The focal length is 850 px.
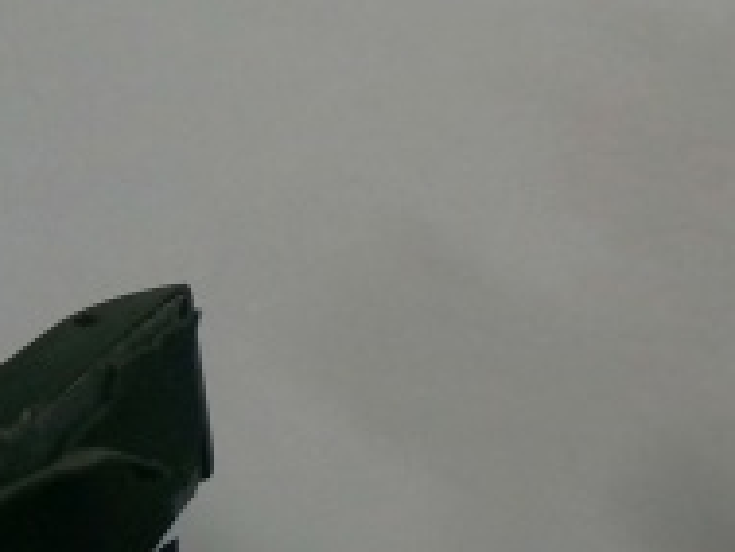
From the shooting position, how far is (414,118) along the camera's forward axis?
0.654ft

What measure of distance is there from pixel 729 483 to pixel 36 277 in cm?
15.8

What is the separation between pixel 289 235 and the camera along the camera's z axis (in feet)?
0.642

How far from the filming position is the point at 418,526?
0.523ft

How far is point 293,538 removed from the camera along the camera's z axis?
16.6 cm

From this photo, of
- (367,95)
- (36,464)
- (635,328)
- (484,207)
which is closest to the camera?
(36,464)

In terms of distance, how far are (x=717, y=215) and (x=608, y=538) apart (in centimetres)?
6.9

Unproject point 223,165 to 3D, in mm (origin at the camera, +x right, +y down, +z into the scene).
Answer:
(-32, -26, 210)

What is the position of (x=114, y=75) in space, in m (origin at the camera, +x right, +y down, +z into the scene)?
(-0.063, -0.051, 0.232)

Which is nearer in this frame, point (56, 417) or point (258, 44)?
point (56, 417)

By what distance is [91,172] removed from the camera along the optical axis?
0.220 meters

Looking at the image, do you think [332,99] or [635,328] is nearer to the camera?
[635,328]

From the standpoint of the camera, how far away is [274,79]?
0.217 m

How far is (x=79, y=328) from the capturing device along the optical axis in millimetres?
85

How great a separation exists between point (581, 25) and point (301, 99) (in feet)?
0.229

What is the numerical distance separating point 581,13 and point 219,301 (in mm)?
108

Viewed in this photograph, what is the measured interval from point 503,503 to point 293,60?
122 millimetres

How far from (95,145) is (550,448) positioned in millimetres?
136

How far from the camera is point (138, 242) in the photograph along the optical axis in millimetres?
207

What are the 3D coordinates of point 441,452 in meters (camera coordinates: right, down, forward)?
(0.015, 0.034, 0.164)

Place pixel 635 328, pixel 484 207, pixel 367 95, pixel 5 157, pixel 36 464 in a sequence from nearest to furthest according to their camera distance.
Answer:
1. pixel 36 464
2. pixel 635 328
3. pixel 484 207
4. pixel 367 95
5. pixel 5 157

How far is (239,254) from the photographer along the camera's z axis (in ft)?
0.647

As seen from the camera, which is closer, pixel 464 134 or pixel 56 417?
pixel 56 417
